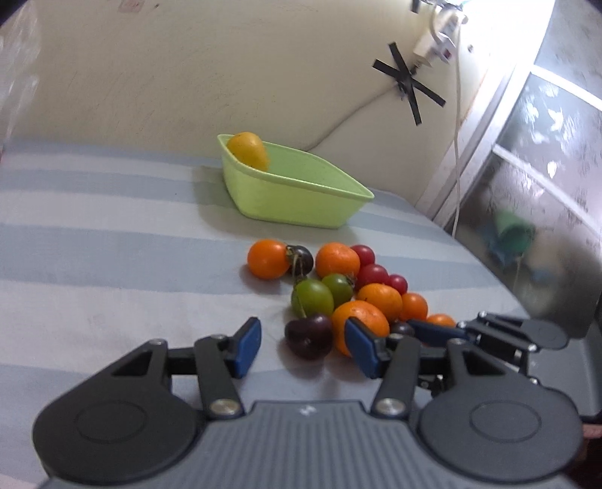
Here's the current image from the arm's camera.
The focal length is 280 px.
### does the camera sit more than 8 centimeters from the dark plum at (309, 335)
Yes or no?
yes

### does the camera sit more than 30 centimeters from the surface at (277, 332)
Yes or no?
no

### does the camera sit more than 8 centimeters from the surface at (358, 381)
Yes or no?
yes

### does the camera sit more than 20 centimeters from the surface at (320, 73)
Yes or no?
yes

